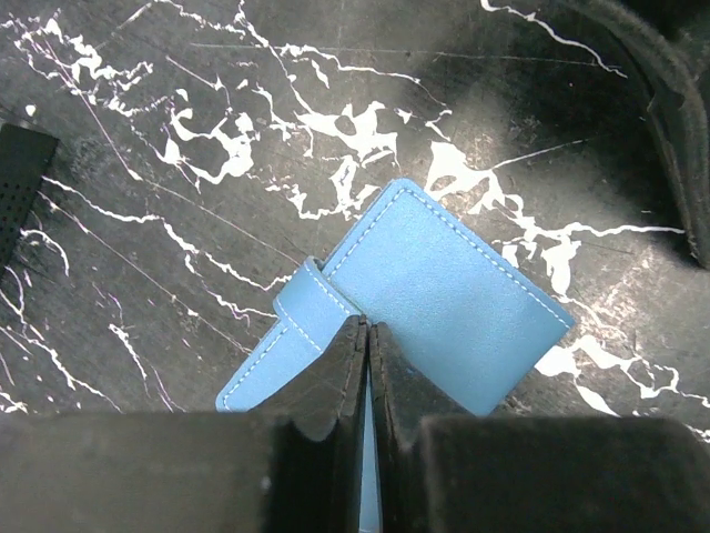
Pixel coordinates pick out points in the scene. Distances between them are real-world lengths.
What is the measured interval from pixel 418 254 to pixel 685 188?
3.06 inches

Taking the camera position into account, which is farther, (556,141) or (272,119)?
(272,119)

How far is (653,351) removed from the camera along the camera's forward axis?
0.513 feet

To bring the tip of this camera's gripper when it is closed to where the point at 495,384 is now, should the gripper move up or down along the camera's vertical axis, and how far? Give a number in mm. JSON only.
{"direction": "down", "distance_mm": 19}

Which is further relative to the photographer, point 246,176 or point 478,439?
point 246,176

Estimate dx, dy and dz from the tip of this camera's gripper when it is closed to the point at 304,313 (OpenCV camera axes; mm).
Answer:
(-20, -4, 4)

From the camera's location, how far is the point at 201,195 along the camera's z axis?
0.647 ft

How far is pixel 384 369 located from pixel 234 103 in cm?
13.8

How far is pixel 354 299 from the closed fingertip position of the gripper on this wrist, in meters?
0.01

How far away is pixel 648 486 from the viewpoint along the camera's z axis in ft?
0.10

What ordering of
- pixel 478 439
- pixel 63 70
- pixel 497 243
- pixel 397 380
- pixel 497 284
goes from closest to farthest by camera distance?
1. pixel 478 439
2. pixel 397 380
3. pixel 497 284
4. pixel 497 243
5. pixel 63 70

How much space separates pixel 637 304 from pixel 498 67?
0.313 feet

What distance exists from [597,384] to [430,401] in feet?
0.35

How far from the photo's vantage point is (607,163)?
0.16m

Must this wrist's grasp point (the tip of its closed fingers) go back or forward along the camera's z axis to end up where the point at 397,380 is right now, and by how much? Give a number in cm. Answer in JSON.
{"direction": "back", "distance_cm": 5.6}

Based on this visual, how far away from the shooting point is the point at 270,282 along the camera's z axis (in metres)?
0.19

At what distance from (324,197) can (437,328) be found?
0.07 m

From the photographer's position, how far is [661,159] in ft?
0.45

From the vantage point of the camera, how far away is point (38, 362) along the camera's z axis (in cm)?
21.8

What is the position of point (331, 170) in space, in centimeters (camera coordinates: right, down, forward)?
(-0.9, -3.7, 18.4)

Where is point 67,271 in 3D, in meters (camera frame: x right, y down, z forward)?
(-0.126, 0.002, 0.214)

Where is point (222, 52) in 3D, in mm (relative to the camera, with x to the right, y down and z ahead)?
(-53, -86, 194)

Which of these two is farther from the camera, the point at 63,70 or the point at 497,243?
the point at 63,70

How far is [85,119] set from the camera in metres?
0.21

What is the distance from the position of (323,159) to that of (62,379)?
15.1cm

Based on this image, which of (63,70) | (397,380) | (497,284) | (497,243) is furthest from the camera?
(63,70)

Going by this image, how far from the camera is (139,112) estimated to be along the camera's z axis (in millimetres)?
204
